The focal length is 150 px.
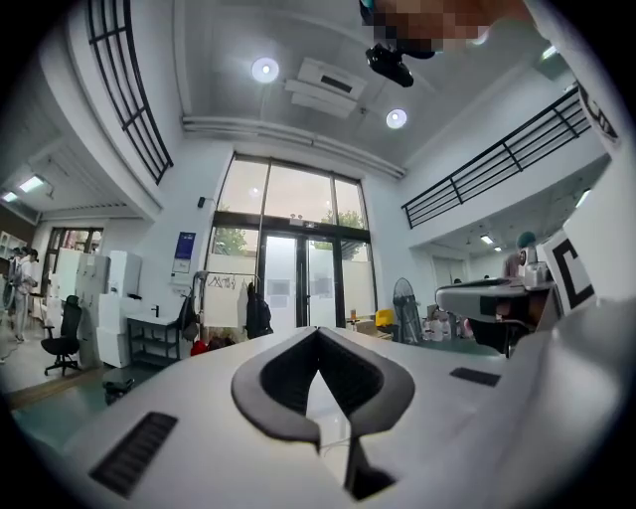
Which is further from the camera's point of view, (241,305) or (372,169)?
(372,169)

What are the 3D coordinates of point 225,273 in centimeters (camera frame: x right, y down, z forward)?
(-143.6, 30.7, 212.9)

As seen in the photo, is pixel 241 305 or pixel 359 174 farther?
pixel 359 174

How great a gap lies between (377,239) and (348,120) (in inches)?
135.09

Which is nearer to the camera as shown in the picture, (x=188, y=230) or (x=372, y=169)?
(x=188, y=230)

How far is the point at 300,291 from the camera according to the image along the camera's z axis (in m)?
2.798

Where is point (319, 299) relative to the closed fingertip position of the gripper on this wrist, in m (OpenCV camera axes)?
(0.045, 0.844, 2.774)

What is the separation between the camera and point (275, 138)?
307.2 cm

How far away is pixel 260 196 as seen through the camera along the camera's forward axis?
302.4 centimetres

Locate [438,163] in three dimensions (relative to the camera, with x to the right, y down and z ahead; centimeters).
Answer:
(332.1, -247.9, 304.2)

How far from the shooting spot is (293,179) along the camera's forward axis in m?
3.480

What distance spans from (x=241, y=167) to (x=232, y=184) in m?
0.576

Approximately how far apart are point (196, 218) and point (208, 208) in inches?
10.89

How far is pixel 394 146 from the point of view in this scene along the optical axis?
12.711 feet

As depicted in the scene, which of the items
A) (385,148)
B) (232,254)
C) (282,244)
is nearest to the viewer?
(232,254)

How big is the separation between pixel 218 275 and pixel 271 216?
154.7 centimetres

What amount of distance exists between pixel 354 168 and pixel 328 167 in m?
0.760

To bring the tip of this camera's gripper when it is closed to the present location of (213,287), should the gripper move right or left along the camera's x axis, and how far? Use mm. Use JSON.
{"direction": "left", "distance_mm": 1733}

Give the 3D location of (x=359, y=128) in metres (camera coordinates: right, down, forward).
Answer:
(1.241, -3.680, 3.543)

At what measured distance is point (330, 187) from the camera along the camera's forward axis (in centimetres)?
384.8

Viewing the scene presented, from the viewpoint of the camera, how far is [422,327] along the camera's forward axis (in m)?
2.839

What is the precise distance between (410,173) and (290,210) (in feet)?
12.944

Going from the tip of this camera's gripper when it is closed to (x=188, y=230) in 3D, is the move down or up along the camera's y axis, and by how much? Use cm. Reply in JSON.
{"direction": "up", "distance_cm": 46.1}

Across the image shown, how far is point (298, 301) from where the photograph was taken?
107.63 inches

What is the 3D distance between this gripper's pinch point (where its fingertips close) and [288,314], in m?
2.765

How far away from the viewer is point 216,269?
2363mm

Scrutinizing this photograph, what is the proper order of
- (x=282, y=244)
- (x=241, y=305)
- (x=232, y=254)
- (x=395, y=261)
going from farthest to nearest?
(x=395, y=261) > (x=282, y=244) > (x=232, y=254) > (x=241, y=305)
